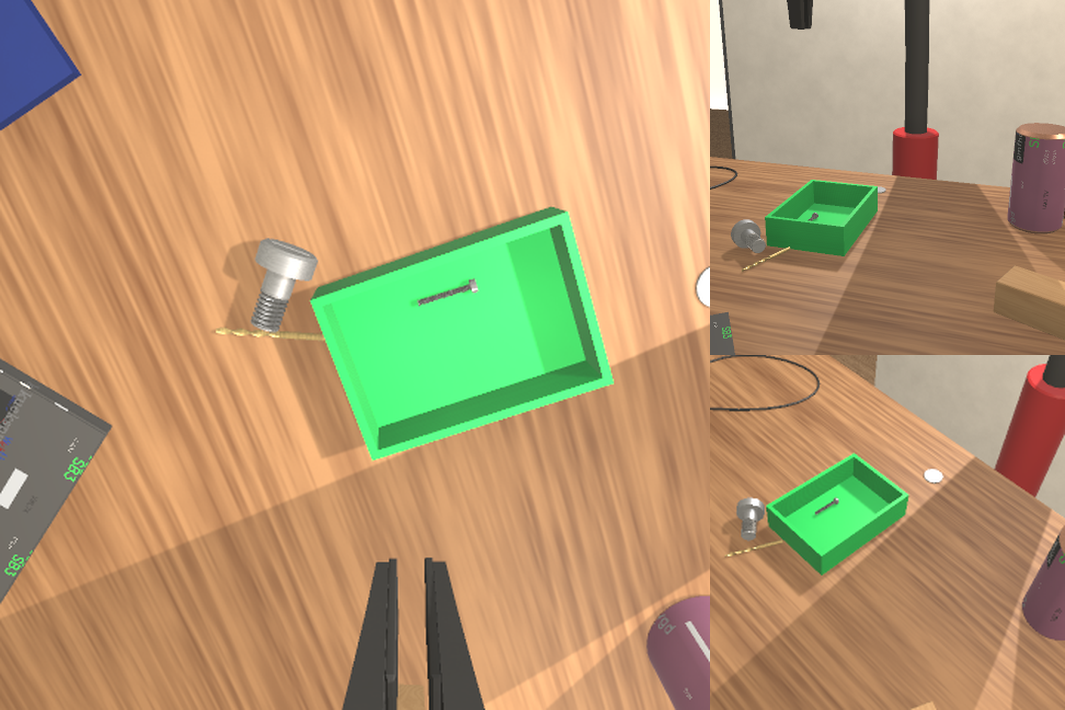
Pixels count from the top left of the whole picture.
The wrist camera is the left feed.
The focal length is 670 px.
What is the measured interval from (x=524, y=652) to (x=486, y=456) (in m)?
0.141

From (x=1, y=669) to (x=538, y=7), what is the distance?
0.503m

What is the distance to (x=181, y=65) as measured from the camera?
0.338 meters

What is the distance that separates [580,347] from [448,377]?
74mm

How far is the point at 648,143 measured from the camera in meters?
0.335

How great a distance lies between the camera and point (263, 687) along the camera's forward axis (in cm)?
44.2

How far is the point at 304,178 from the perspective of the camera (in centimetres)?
35.0

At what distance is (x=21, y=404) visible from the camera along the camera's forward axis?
1.253 feet

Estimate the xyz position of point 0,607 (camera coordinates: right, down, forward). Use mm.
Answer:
(-220, 157, 434)

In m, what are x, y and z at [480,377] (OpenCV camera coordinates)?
(0.071, 0.013, 0.372)

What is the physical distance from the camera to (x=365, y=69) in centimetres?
33.3

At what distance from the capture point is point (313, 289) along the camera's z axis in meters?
0.366

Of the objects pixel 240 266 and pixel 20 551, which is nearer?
pixel 240 266

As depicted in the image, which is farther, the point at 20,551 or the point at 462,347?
the point at 20,551

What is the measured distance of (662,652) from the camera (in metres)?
0.391

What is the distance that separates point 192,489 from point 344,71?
0.814ft

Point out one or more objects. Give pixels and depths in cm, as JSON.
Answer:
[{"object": "tray", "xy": [465, 334], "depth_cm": 36.6}, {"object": "bolt", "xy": [447, 293], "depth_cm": 35.4}]
